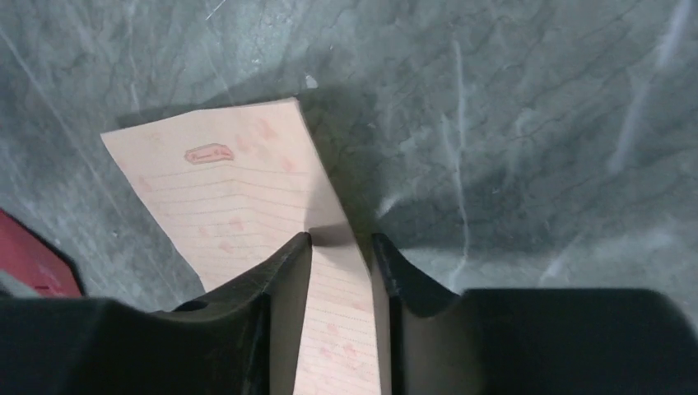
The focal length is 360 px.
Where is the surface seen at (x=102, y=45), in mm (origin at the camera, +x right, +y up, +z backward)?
(-118, 70, -165)

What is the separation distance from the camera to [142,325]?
0.136 feet

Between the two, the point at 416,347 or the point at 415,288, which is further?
the point at 415,288

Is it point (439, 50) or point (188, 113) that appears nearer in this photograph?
point (439, 50)

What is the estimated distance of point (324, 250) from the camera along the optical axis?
16.6cm

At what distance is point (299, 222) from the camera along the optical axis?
163 millimetres

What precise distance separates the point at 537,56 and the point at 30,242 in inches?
17.83

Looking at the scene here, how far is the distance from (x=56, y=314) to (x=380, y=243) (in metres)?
0.101

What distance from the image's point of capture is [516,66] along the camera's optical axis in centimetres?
9.9

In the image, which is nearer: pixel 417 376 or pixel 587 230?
pixel 417 376

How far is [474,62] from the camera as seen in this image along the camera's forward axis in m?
0.103

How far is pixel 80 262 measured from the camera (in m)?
0.327

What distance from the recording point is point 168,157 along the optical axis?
0.591 feet

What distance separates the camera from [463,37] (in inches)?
3.95

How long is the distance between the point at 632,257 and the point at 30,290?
2.047 feet

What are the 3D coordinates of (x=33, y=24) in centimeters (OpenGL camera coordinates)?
(-16.2, 8.6, -17.8)

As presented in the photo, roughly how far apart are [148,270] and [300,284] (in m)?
0.191

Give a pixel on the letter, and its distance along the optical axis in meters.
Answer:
(222, 189), 0.176 meters
